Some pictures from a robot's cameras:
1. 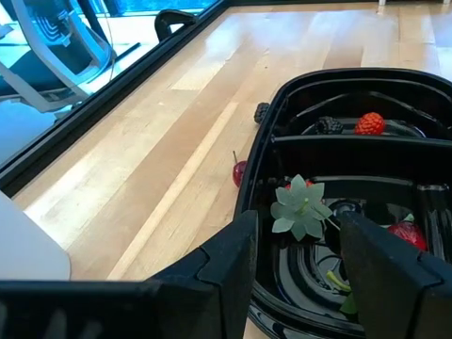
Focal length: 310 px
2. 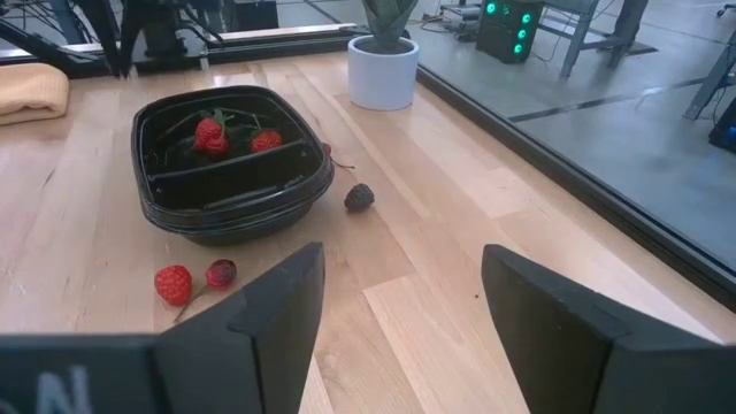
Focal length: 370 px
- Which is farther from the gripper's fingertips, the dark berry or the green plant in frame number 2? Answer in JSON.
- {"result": "green plant"}
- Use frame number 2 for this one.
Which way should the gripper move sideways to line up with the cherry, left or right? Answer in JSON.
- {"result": "left"}
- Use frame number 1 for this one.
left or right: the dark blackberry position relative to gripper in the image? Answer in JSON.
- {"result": "right"}
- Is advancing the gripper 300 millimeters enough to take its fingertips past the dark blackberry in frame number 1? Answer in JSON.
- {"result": true}
